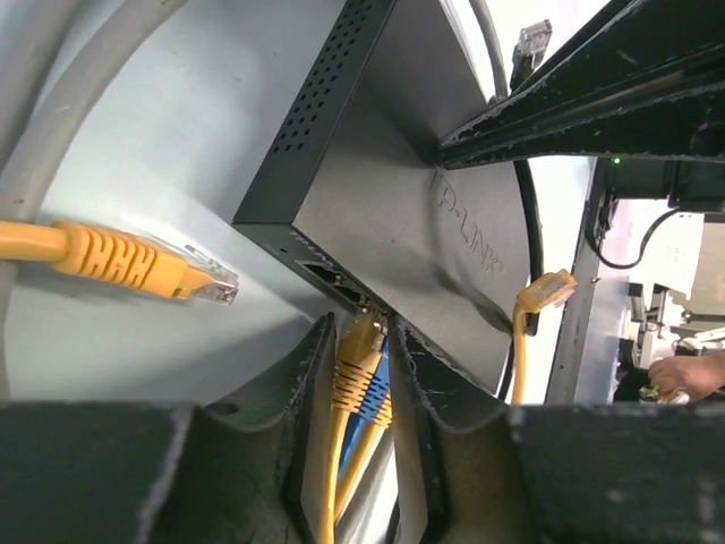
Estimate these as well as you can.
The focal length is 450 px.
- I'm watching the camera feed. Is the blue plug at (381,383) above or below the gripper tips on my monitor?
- below
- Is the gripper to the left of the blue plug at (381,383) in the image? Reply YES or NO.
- YES
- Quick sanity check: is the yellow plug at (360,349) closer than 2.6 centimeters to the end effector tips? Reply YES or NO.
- YES
